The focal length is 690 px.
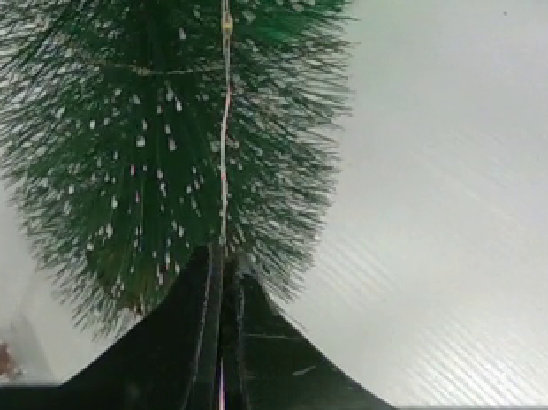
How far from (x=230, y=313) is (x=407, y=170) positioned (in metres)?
0.303

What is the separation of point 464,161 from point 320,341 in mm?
136

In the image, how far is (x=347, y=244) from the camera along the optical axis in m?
0.374

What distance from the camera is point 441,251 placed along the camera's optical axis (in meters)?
0.380

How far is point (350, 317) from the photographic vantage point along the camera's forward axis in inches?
14.13

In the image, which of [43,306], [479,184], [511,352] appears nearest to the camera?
[43,306]

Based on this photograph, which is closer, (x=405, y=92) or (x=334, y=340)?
(x=334, y=340)

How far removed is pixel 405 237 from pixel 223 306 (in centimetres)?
28.1

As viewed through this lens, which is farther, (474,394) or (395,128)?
(395,128)

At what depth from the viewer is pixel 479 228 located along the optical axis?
15.30 inches

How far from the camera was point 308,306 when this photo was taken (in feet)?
1.173

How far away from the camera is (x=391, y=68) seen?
1.380 ft

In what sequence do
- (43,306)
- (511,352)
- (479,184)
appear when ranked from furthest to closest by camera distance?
(479,184)
(511,352)
(43,306)

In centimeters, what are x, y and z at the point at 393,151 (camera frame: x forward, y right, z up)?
(39.9, 6.7, 3.1)

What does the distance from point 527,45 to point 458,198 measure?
122mm

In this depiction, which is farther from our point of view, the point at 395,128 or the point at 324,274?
the point at 395,128

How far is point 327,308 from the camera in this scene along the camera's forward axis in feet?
1.177

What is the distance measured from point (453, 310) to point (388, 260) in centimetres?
4.1

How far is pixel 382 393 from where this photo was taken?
347 mm

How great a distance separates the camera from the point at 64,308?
33.9 centimetres

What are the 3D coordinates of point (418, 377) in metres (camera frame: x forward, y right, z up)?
(0.352, 0.071, -0.085)

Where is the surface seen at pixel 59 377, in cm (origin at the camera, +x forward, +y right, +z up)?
(32.5, -10.3, -8.2)

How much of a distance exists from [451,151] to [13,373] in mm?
264
